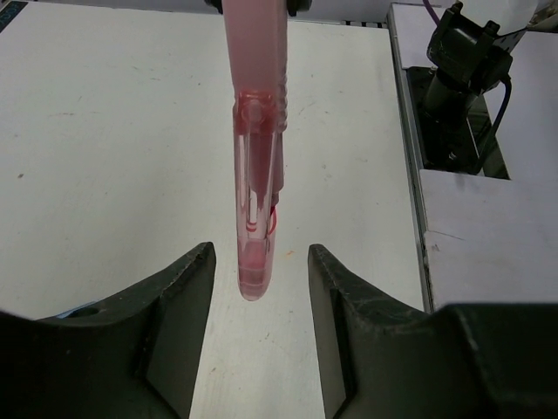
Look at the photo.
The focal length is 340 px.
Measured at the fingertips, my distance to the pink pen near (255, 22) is 9.6 cm.
